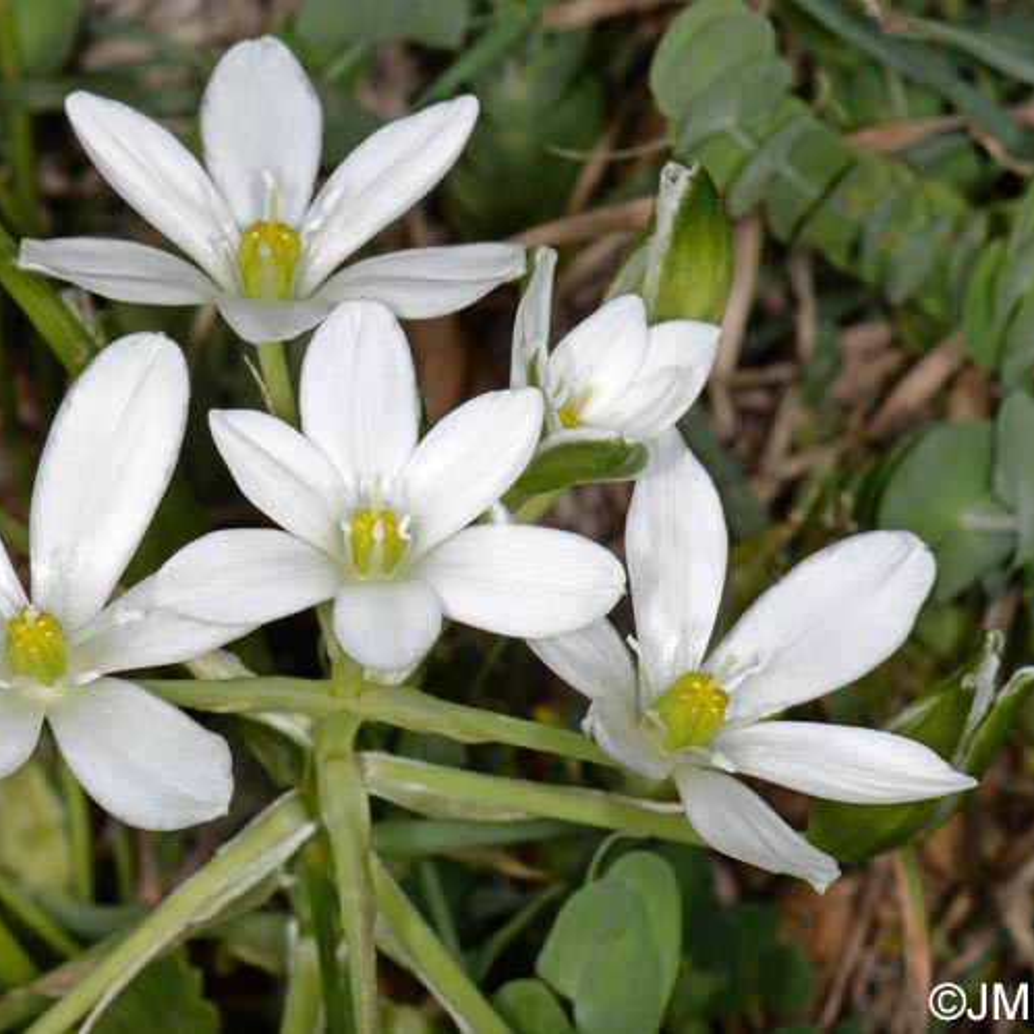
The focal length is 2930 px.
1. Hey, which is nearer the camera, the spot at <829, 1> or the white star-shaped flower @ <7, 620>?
the white star-shaped flower @ <7, 620>
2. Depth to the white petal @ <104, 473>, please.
about 22.4 cm
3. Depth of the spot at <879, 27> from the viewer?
about 29.5 cm
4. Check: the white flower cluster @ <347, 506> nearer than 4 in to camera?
nope
